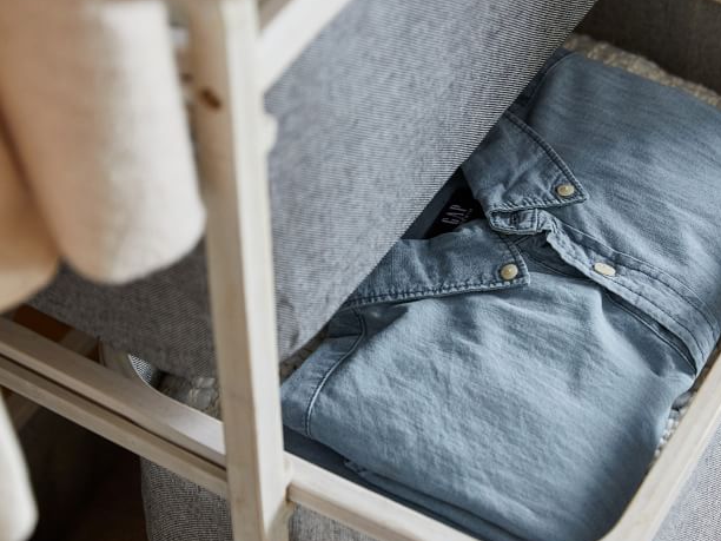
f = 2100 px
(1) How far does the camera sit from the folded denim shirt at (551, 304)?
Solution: Looking through the camera, the folded denim shirt at (551, 304) is about 119.1 centimeters away.
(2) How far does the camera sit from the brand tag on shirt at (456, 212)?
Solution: Looking through the camera, the brand tag on shirt at (456, 212) is about 126.2 centimeters away.
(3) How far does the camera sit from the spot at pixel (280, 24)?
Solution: Looking through the camera, the spot at pixel (280, 24) is about 92.4 centimeters away.
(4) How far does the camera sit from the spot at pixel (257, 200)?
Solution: Looking through the camera, the spot at pixel (257, 200) is about 92.8 centimeters away.
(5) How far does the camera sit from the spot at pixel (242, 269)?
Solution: Looking through the camera, the spot at pixel (242, 269) is about 94.6 centimeters away.
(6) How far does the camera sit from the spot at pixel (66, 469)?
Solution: Looking through the camera, the spot at pixel (66, 469) is about 148.9 centimeters away.
